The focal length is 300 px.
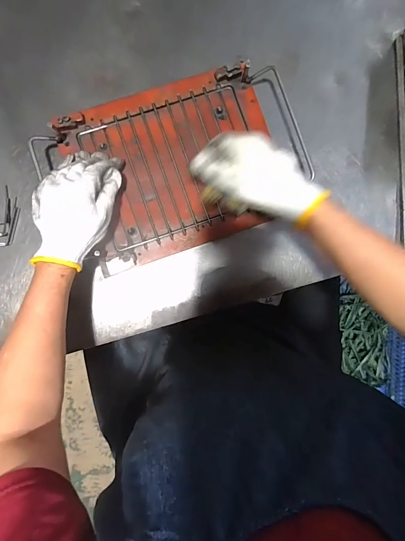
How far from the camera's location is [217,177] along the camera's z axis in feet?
1.090

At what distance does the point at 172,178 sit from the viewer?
44.2cm

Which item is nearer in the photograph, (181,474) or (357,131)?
(181,474)

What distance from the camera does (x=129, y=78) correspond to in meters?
0.464

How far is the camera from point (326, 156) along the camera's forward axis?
1.546 ft

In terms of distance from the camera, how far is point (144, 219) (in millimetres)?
438

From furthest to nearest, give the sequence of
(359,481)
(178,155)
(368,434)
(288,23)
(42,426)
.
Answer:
(288,23)
(178,155)
(42,426)
(368,434)
(359,481)

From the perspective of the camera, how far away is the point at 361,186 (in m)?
0.470

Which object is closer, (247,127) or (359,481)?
(359,481)

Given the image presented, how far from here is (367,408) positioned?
263 mm

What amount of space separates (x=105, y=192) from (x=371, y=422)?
373 millimetres

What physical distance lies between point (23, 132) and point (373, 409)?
55.9 cm

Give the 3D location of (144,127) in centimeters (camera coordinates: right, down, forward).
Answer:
(-8.6, -21.1, 44.2)

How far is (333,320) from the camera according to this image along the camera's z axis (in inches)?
24.14

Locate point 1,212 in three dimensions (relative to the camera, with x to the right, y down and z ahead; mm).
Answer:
(-296, -85, 440)

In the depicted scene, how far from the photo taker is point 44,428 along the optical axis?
11.57 inches

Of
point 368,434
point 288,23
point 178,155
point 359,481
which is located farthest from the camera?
point 288,23

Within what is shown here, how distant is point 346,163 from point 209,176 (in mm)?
260

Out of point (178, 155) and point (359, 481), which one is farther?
point (178, 155)

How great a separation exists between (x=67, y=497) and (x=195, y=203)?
14.25 inches

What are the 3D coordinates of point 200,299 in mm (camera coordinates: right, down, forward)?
(-3, 44, 455)

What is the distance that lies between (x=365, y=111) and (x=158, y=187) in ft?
1.150

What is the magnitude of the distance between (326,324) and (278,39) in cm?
51.6
